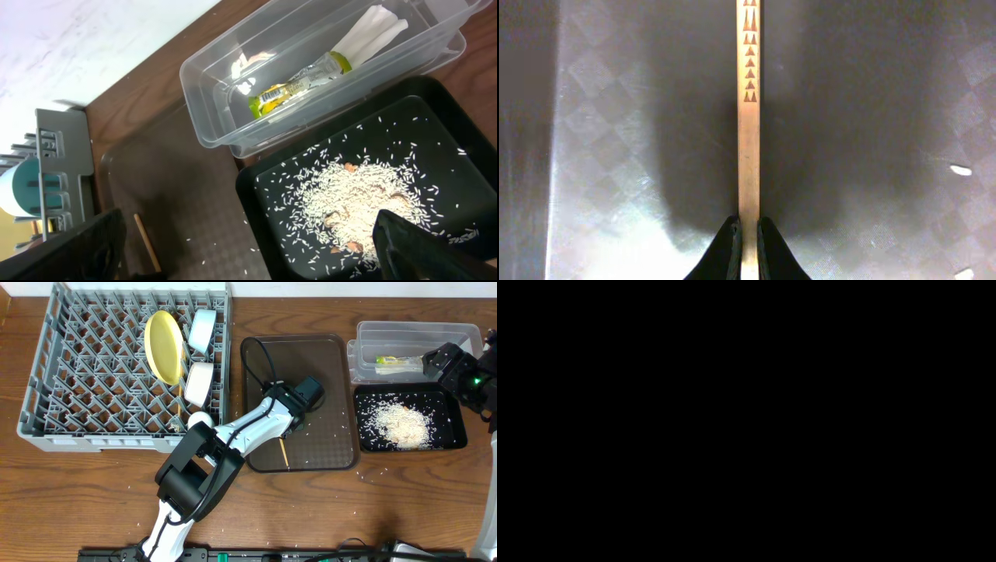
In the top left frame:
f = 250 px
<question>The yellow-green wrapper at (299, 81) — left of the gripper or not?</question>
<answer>no</answer>
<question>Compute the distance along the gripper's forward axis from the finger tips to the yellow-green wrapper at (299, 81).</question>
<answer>9.8 in</answer>
